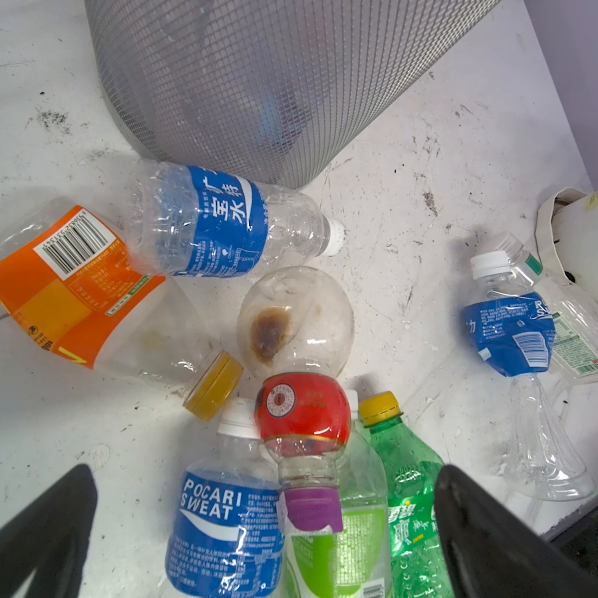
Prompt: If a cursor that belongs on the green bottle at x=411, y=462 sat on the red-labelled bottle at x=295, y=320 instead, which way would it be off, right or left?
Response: left

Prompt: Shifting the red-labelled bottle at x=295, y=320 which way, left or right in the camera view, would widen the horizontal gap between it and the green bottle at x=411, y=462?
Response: left

